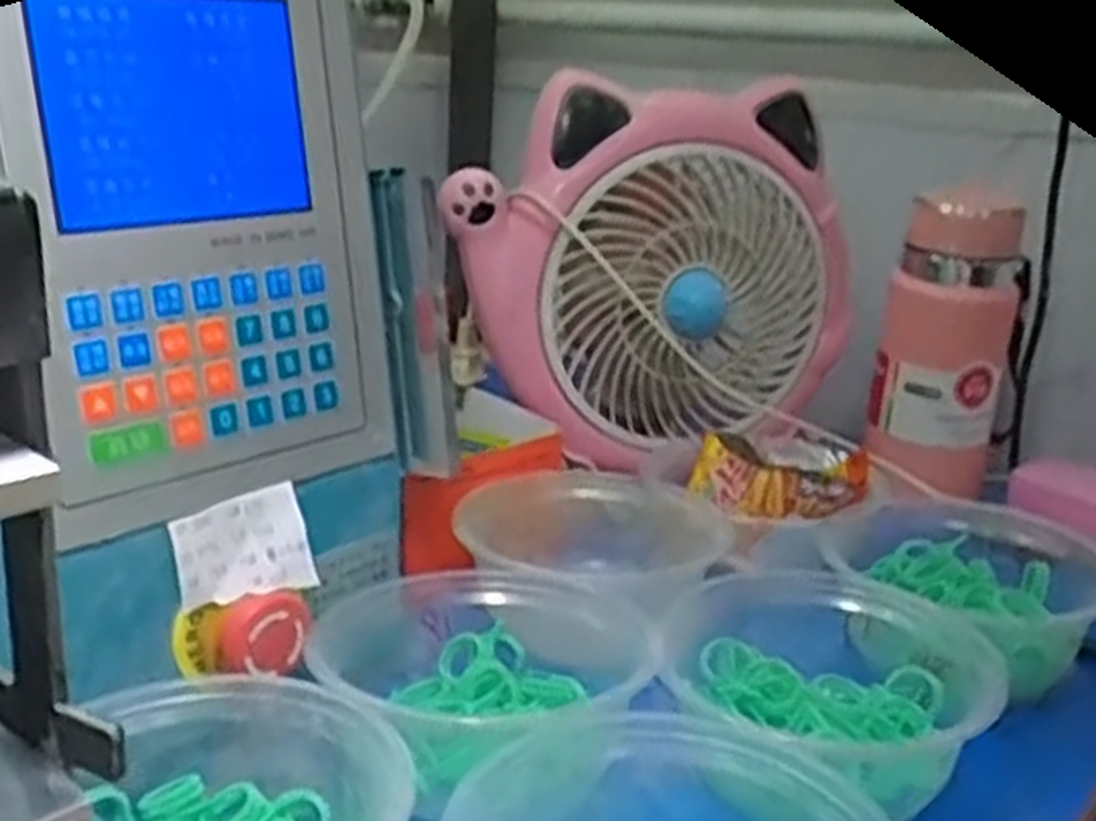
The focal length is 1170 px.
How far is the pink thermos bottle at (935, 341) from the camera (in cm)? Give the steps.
Edges: (979, 185), (918, 479)
Real span ≈ 18.2 cm
Span in the image = √((979 - 918)² + (479 - 185)²) = 300 px
Distance from the camera = focal length · real span / span in the image = 1170 · 18.2 / 300 = 71.0 cm
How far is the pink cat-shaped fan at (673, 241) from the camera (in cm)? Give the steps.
Edges: (459, 262), (848, 262)
Real span ≈ 23.2 cm
Span in the image = 848 - 459 = 389 px
Distance from the camera = focal length · real span / span in the image = 1170 · 23.2 / 389 = 69.8 cm
